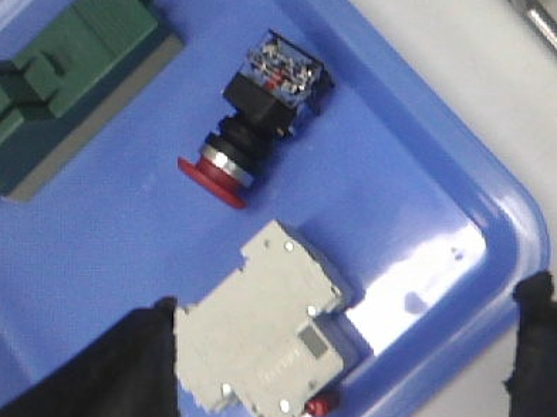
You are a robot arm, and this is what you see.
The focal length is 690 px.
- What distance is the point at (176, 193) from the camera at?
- The depth is 14 in.
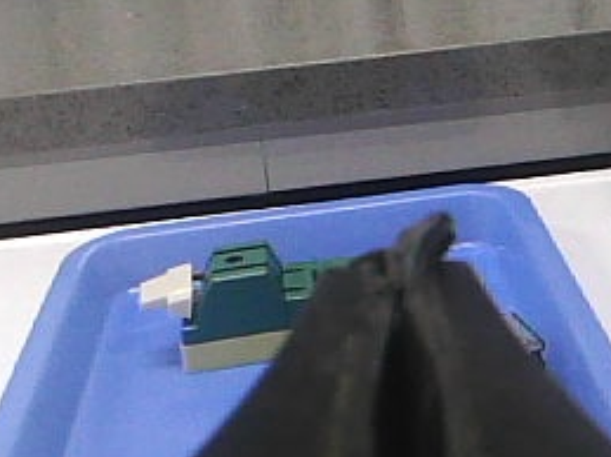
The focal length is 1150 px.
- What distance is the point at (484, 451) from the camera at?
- The depth is 3 in.
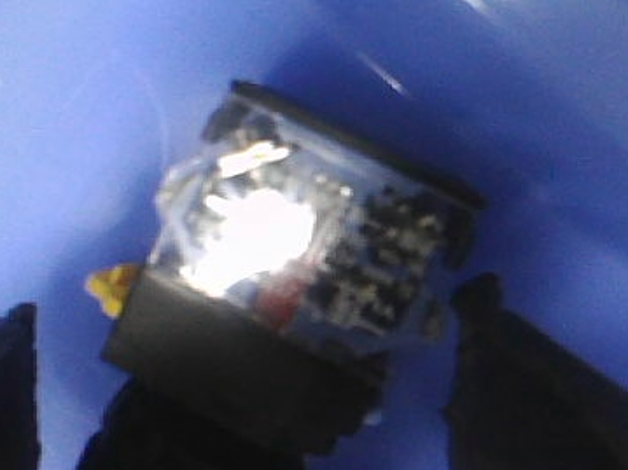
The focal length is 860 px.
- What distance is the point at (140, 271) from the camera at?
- The depth is 4 in.
